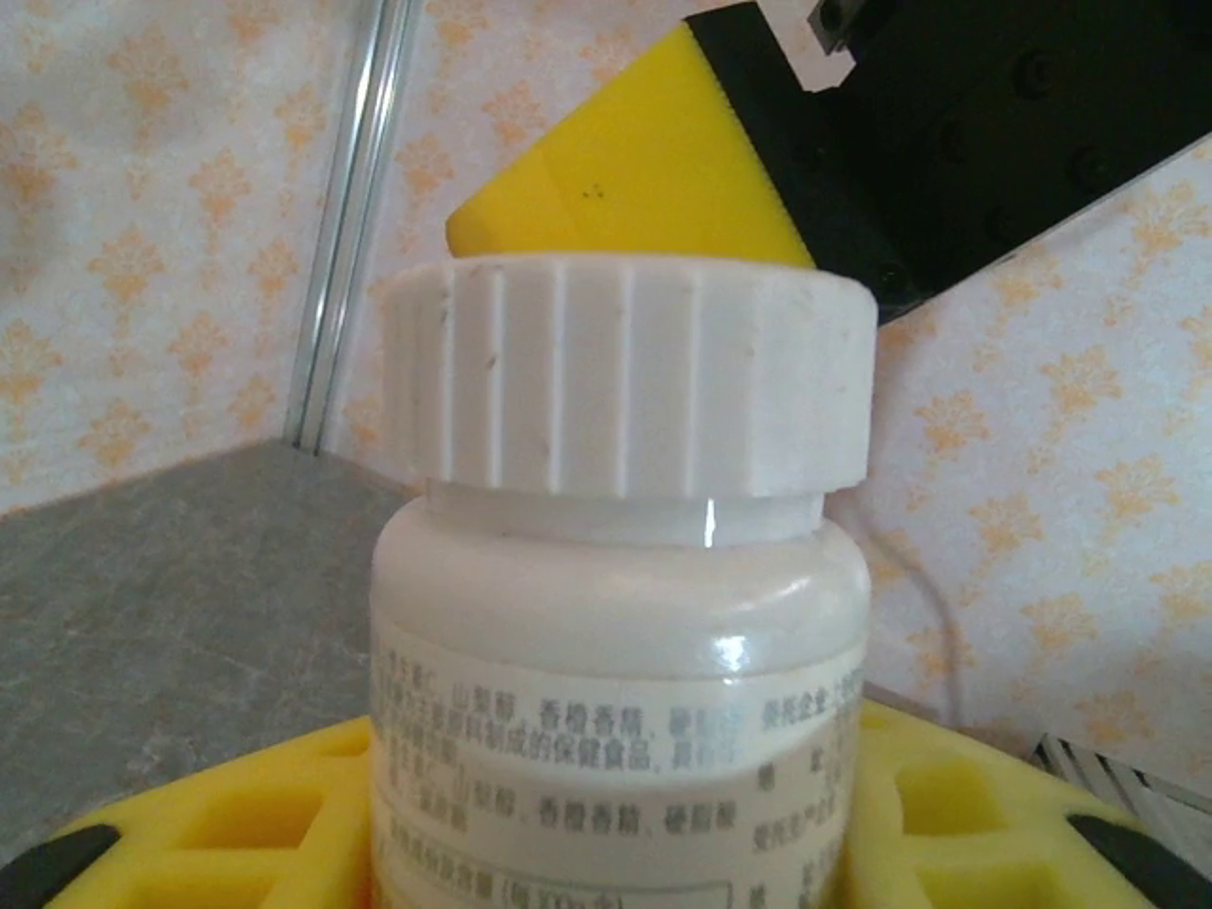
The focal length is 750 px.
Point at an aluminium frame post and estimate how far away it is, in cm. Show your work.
Pixel: (351, 228)
Endpoints: (322, 218), (372, 228)
Apparent size = sqrt((372 - 322)^2 + (228 - 218)^2) = 51 px
Actual size ≈ 4.4 cm
Distance from the camera = focal length * actual size / apparent size = 750 * 4.4 / 51 = 64.7 cm
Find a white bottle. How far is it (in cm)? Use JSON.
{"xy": [625, 758], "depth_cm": 4.6}
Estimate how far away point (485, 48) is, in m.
0.622
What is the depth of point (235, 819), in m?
0.066
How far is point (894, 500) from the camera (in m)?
0.616
